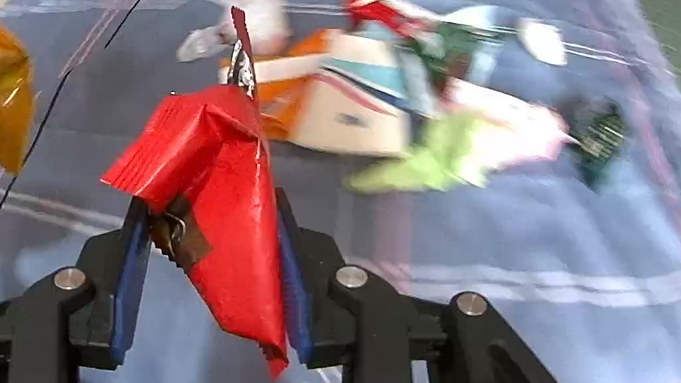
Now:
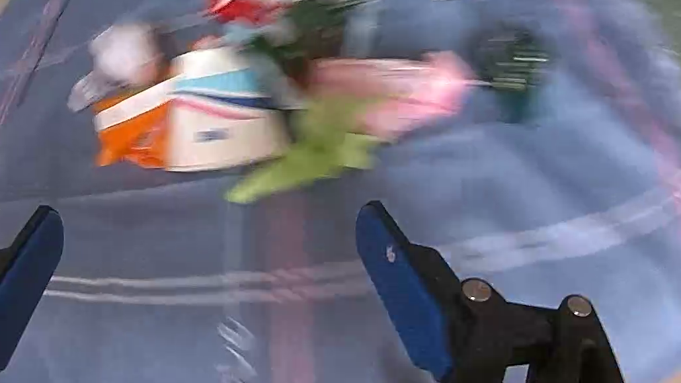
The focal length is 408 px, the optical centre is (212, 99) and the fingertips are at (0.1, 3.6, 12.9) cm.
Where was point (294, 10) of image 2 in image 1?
[439, 28]
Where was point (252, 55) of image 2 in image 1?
[405, 56]
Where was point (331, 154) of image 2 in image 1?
[448, 167]
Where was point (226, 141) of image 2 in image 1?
[361, 129]
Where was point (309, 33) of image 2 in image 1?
[452, 52]
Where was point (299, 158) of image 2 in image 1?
[417, 164]
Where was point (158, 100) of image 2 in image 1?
[299, 71]
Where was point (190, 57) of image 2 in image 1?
[343, 40]
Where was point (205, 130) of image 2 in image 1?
[347, 113]
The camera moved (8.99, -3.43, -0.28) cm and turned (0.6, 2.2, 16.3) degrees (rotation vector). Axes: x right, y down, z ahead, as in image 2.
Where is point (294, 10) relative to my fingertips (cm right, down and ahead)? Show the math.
In image 1: (439, 28)
Lens distortion: too large to triangulate
Depth ≈ 30.1 cm
Right of the camera ≈ 6.2 cm
Down from the camera ≈ -6.8 cm
From the fingertips = (right, down, depth) - fingertips = (6.2, -6.8, 30.1) - (0.1, 3.6, 12.9) = (6.1, -10.4, 17.2) cm
Between the fingers? no
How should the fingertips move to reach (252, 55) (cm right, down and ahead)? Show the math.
In image 1: (405, 56)
Lens distortion: too large to triangulate
Depth ≈ 28.7 cm
Right of the camera = (x - centre x) · depth / focal length = (252 - 212) · 28.7 / 408 = 2.8 cm
Down from the camera = (y - centre y) · depth / focal length = (55 - 99) · 28.7 / 408 = -3.1 cm
From the fingertips = (right, down, depth) - fingertips = (2.8, -3.1, 28.7) - (0.1, 3.6, 12.9) = (2.7, -6.7, 15.8) cm
Between the fingers? no
